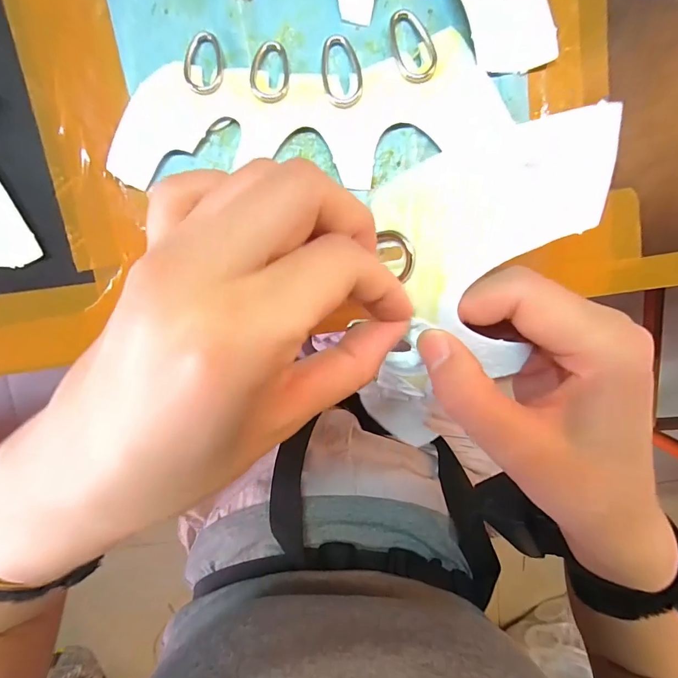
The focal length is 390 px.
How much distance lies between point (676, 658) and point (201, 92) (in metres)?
0.416

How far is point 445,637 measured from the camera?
0.195m

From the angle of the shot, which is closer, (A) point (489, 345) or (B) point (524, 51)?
(A) point (489, 345)

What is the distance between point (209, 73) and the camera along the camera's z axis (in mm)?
206

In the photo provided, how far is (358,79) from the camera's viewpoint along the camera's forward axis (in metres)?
0.200

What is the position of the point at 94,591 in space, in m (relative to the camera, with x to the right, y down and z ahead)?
(-0.485, 0.503, 0.765)

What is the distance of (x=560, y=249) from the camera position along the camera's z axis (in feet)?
0.704

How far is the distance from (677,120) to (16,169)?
352 mm

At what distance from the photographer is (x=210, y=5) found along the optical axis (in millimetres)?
202

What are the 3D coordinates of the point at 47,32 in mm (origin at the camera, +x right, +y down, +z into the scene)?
(-145, -153, 203)

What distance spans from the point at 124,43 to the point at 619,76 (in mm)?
253

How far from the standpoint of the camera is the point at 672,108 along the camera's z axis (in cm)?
20.1

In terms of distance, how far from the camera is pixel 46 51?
204mm

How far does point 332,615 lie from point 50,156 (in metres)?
0.289

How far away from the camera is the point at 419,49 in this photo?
20.0cm

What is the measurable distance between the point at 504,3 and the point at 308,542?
1.202ft

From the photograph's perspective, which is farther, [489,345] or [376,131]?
[376,131]

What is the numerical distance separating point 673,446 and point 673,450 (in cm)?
1.1

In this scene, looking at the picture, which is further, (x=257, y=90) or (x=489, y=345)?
(x=257, y=90)

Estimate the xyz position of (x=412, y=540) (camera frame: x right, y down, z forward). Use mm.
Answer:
(63, 173, 324)

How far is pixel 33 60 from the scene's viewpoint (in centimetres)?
20.5
